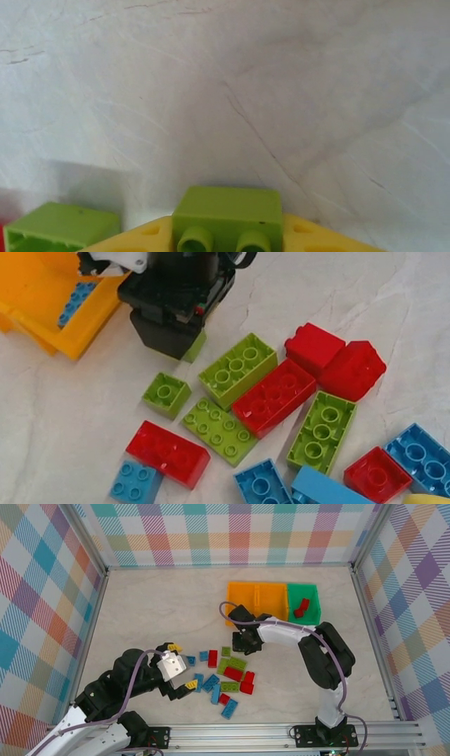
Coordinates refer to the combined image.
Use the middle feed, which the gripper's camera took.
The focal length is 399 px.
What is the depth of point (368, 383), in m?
0.32
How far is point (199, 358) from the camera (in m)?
0.40
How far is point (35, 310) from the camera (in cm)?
49.7
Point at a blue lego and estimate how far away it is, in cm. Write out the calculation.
Pixel: (74, 305)
Opposite edges: (58, 321), (89, 282)
Span in the image = sqrt((89 - 58)^2 + (321 - 282)^2) = 50 px
Physical span: about 5.9 cm
Depth = focal length * physical span / span in the image = 399 * 5.9 / 50 = 47.1 cm
